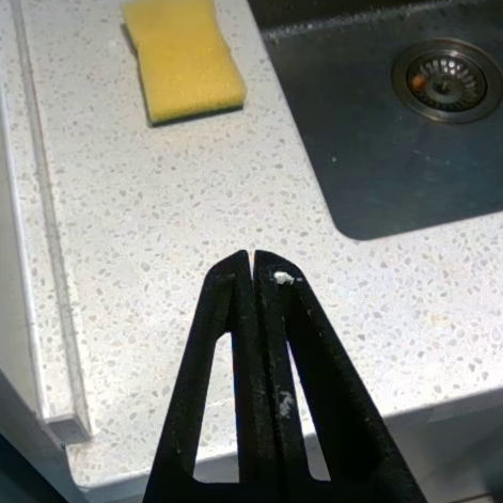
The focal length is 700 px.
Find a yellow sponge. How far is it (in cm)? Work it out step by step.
Position in the image: (184, 54)
Edges: (137, 66), (226, 43)
Size in pixels = √((226 − 137)² + (66 − 43)²) = 92 px
Real size ≈ 5.6 cm
Distance = focal length × real size / size in pixels = 700 × 5.6 / 92 = 42.6 cm
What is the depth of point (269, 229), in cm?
38.2
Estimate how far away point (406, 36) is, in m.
0.76
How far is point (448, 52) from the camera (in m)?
0.75
